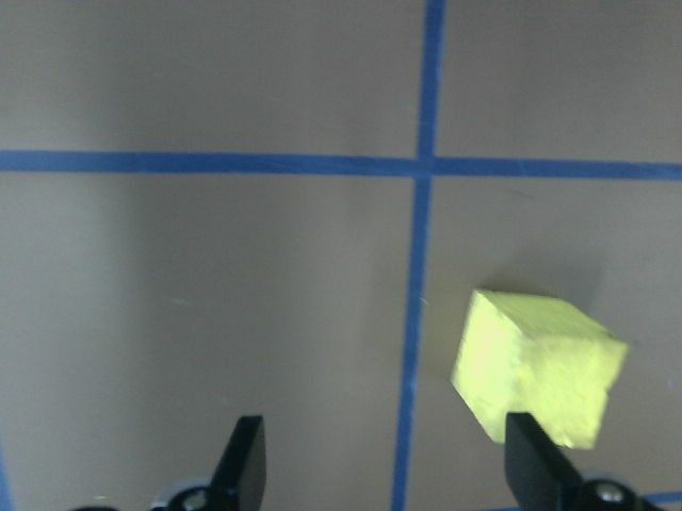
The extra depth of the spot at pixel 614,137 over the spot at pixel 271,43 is 4 cm.
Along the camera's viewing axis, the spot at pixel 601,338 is 24 cm out.
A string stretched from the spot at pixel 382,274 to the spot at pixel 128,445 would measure 18 cm.
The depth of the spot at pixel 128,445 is 29 cm.
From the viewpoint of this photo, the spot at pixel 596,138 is 28 cm away.
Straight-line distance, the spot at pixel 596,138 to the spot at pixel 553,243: 6 cm.
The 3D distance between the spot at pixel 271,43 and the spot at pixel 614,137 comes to 20 cm.
